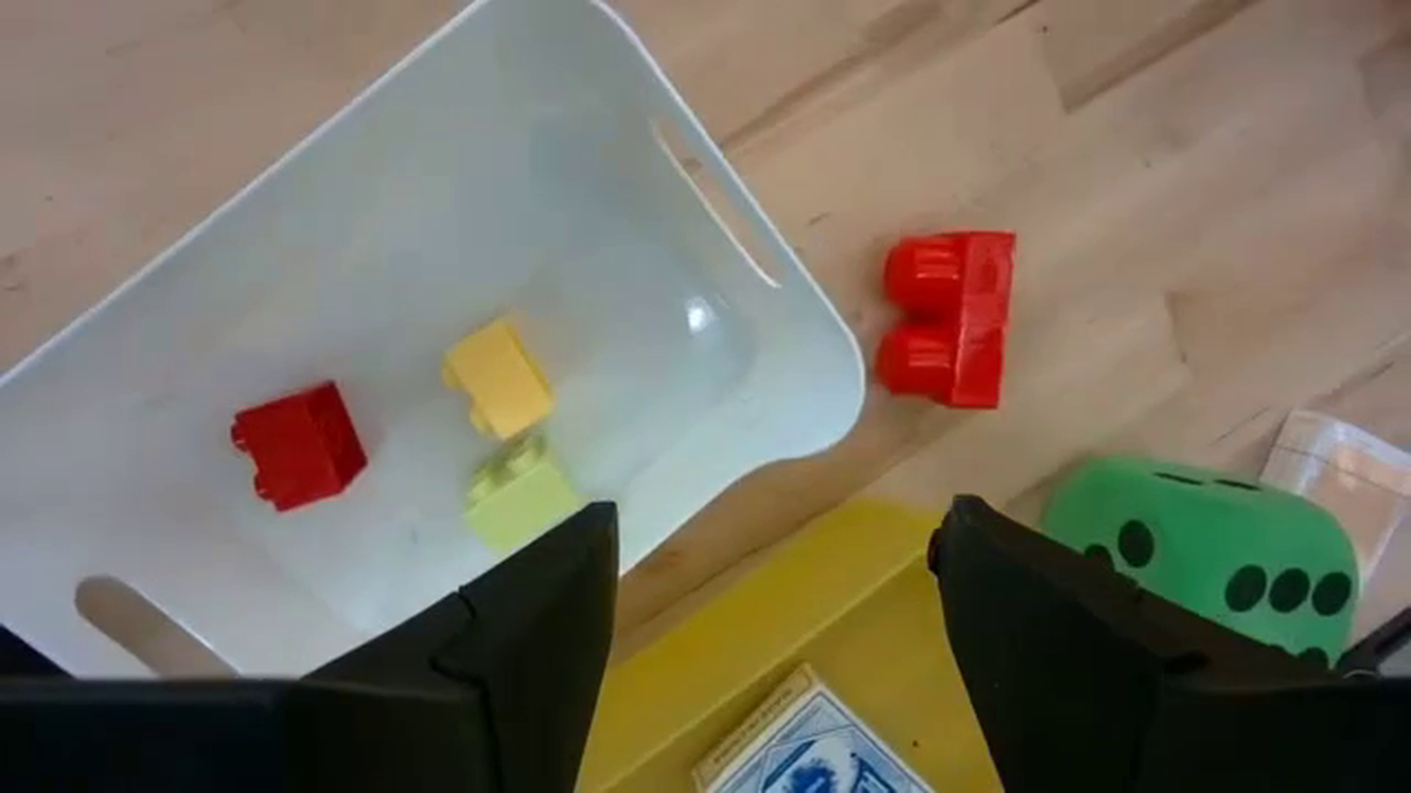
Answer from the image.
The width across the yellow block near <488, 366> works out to 22 mm.
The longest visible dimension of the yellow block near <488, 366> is 32 mm.
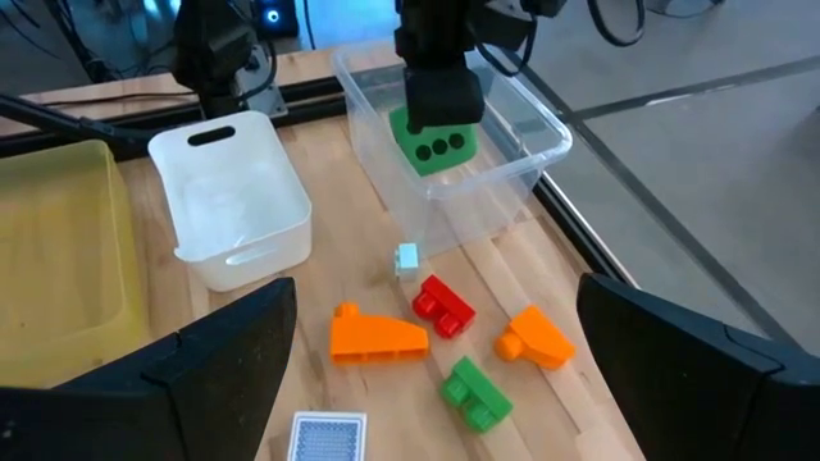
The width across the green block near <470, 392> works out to 39 mm.
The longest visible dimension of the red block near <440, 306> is 60 mm.
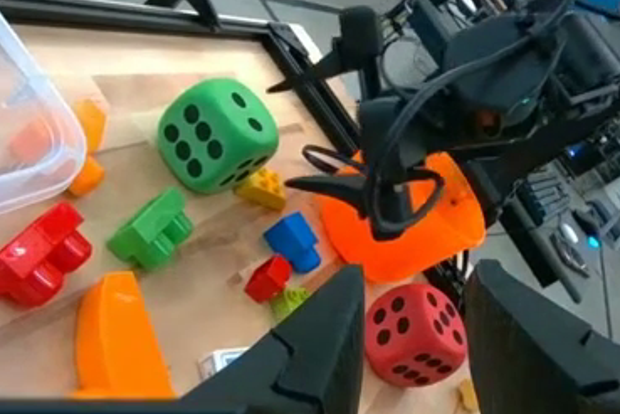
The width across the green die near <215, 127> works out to 104 mm.
